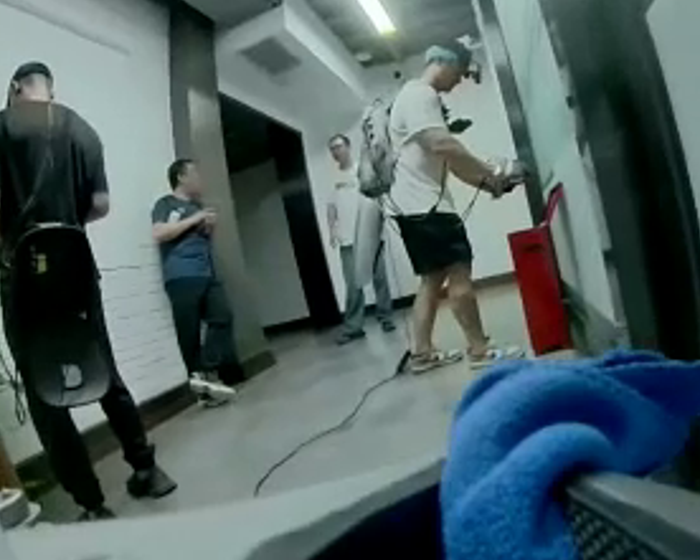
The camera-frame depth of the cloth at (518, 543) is 8 cm.
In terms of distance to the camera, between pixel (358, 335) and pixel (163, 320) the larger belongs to pixel (358, 335).
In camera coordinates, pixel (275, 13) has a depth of 310 cm.
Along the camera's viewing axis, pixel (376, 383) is 206 cm out.
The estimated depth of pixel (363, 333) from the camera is 360 cm.
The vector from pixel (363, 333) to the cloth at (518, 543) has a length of 355 cm.
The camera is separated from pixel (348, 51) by 427 cm.
